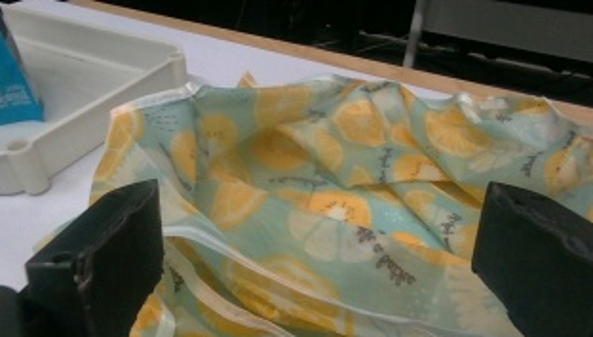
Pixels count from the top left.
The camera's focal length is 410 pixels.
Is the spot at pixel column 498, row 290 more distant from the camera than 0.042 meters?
Yes
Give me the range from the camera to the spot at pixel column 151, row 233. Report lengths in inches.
Approximately 3.4 inches
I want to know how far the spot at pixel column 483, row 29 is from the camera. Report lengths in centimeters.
Approximately 160.3 centimeters
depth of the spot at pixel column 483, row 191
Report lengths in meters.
Approximately 0.266 meters
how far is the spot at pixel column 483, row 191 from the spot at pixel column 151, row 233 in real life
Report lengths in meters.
Approximately 0.234 meters
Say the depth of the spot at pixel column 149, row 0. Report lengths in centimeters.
Approximately 165.0 centimeters
